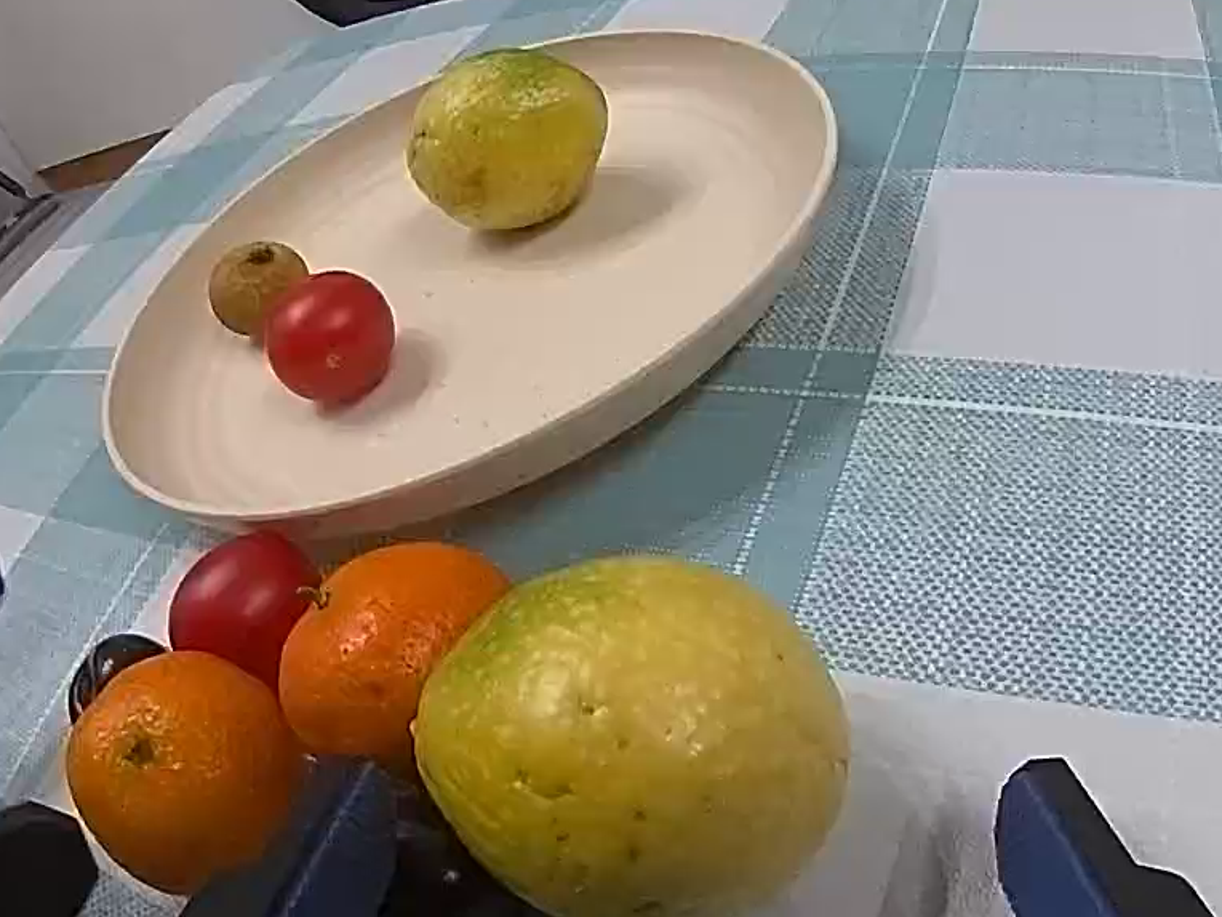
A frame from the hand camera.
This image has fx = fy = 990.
Prompt: In a mirrored copy of this image, which would be further left, the yellow-green fruit at (632, 740) or the red tomato at (330, 336)?
Response: the yellow-green fruit

Prompt: To drag the red tomato at (330, 336) toward the centre of the photo, which way should it be pulled, left or right?
Response: right

